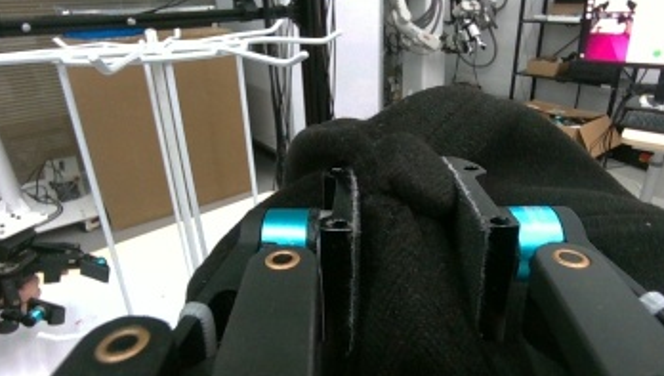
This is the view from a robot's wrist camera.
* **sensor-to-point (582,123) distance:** 2.2 meters
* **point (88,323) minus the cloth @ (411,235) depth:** 0.5 meters
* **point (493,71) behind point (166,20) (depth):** 2.3 meters
